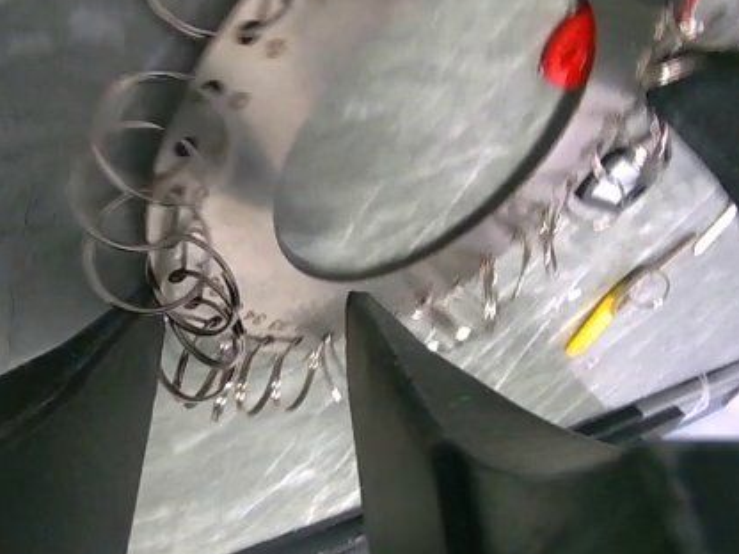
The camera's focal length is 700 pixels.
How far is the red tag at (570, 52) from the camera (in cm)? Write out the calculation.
Real size ≈ 1.9 cm
Endpoints: (554, 85), (591, 11)
Size in the image = √((591 - 554)² + (85 - 11)²) = 83 px
Distance from the camera = focal length · real size / size in the image = 700 · 1.9 / 83 = 16.0 cm
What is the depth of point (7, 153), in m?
0.109
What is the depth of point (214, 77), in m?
0.119
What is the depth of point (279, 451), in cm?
23.9
